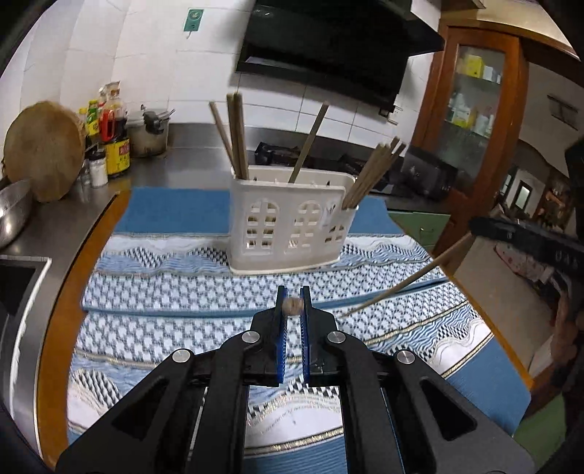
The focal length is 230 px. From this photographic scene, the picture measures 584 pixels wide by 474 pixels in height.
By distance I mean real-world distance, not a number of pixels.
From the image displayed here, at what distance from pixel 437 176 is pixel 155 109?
139.0cm

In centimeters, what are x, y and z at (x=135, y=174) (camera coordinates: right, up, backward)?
(-52.2, 20.2, -58.6)

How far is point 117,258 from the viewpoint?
0.276m

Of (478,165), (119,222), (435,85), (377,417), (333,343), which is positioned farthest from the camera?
(435,85)

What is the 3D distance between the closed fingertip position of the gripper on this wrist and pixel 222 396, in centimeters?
8.7

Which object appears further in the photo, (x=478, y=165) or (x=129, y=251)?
(x=478, y=165)

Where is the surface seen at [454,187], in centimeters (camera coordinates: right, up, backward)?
(97.3, 29.7, -110.0)

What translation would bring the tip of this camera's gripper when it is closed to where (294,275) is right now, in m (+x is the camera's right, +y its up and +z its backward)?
(0.000, -0.027, -0.216)

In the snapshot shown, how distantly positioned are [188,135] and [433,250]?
1.522 metres

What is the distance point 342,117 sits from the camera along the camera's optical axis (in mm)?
1112

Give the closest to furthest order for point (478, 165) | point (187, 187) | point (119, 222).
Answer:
point (119, 222) → point (187, 187) → point (478, 165)

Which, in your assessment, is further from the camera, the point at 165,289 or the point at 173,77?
the point at 173,77

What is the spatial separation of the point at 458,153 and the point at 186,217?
149.0 centimetres

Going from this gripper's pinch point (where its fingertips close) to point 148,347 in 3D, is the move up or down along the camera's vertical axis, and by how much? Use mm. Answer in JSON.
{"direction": "down", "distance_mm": 91}

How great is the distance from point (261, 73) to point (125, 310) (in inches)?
40.08

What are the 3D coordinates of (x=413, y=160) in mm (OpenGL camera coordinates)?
(656, 415, -1073)

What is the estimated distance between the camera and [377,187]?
94.8 centimetres

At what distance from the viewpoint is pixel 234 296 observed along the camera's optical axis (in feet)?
0.935

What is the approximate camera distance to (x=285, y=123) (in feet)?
3.434

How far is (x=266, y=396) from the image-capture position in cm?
18.6

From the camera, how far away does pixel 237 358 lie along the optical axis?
0.063 meters

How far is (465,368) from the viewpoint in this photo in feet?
0.759

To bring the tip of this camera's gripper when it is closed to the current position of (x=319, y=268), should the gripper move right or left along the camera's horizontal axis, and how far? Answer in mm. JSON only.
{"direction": "right", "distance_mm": 42}

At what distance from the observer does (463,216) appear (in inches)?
40.91

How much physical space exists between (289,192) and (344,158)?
36.21 inches

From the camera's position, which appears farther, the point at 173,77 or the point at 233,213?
the point at 173,77

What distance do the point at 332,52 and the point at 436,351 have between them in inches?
46.53
